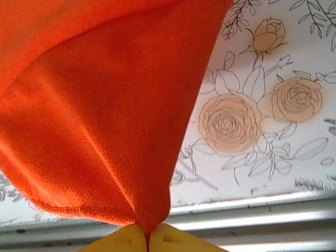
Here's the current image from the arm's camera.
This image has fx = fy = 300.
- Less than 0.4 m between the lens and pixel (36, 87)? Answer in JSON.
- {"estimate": true}
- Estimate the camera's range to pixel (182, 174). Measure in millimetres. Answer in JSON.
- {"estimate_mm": 213}
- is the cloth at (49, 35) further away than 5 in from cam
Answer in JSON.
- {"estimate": true}
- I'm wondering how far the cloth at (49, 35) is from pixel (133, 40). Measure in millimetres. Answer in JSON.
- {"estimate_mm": 54}
